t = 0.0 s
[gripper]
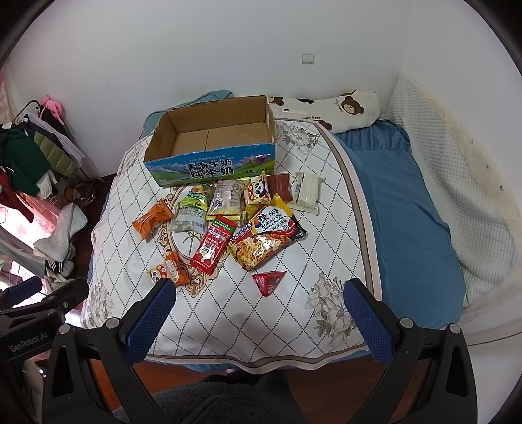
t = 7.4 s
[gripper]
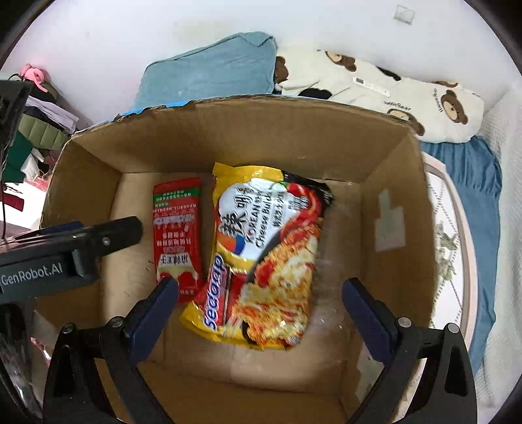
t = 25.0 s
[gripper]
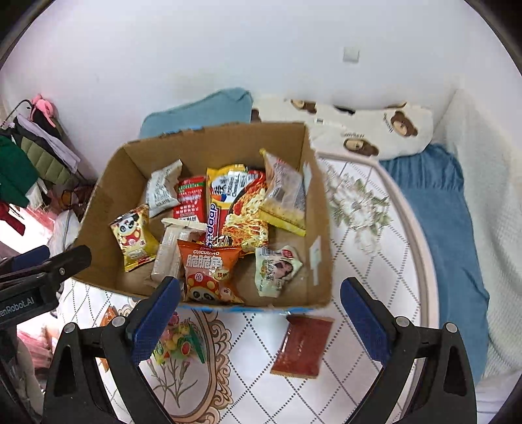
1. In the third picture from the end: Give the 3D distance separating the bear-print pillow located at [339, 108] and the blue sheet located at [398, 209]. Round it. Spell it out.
thirty-two inches
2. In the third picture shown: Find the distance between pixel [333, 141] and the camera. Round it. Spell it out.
thirty-three inches
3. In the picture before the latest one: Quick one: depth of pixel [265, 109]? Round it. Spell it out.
five inches
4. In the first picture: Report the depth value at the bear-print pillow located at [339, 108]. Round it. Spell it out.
forty-seven inches
